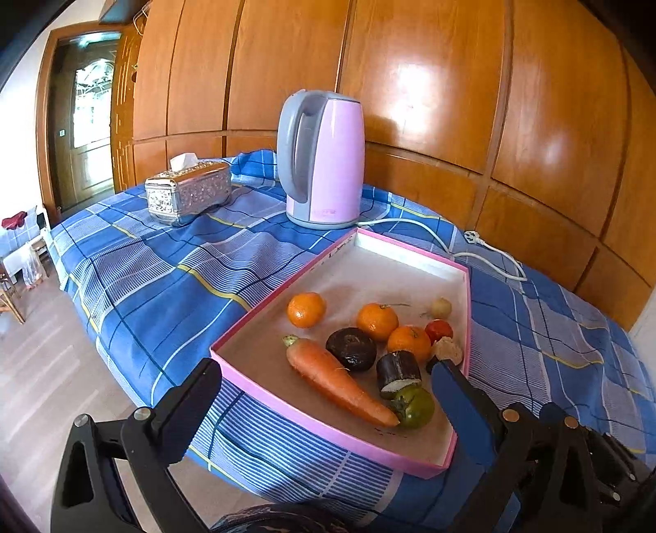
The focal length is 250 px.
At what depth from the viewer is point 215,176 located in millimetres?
450

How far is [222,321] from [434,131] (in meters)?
0.551

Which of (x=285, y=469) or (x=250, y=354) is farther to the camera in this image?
(x=250, y=354)

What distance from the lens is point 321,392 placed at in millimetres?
173

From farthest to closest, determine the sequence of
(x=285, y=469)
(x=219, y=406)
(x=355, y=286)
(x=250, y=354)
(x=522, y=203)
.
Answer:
(x=522, y=203), (x=355, y=286), (x=250, y=354), (x=219, y=406), (x=285, y=469)

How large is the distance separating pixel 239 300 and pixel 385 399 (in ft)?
0.552

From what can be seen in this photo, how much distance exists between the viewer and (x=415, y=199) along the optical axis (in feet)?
1.786

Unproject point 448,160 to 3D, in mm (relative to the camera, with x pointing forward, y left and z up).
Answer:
(465, -274, 280)

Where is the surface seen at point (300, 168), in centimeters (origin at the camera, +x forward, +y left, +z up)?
(37.0, 4.0, 18.6)

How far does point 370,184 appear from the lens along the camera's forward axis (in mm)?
573

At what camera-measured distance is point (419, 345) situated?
0.196m

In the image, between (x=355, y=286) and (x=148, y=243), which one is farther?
(x=148, y=243)

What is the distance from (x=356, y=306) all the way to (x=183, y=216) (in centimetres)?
36.6

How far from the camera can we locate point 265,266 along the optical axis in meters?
0.313

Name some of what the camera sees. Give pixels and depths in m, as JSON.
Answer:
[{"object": "dark round fruit", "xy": [352, 349], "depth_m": 0.197}, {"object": "green tomato", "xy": [414, 405], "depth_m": 0.150}, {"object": "carrot", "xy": [336, 379], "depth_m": 0.169}, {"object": "small pale fruit", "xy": [442, 308], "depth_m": 0.264}, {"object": "pink electric kettle", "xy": [323, 160], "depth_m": 0.364}, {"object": "silver tissue box", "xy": [189, 190], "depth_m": 0.398}]

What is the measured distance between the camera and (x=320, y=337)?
23.2cm

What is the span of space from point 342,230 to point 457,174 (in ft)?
1.021

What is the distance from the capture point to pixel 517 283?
39.2cm
